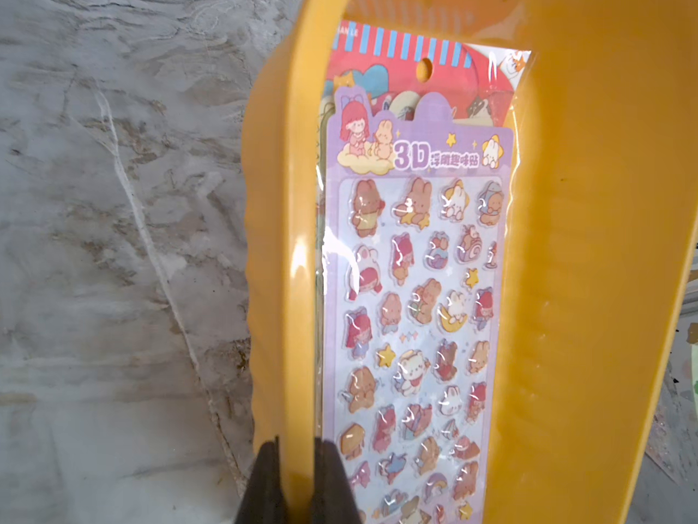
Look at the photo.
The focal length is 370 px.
Need depth of the top sheet at <411, 338> from the camera. A rough figure will do. Tell me briefly.

6 inches or so.

Work out how far the point at <343, 164> is from the camera's viewpoint. A rough figure will do. Tell me briefly.

About 5 inches from the camera.

From this vantage point, how far off is the point at <60, 32>? A rough figure will do. Tell me briefly.

Depth: 9 inches.

Distance from the point at <468, 48> to the top sheet at <411, 338>? A rough figure will do. Answer in a sentence.

I get 4 inches.

Is the point at <53, 459> less than 10 inches out from the lens?

yes

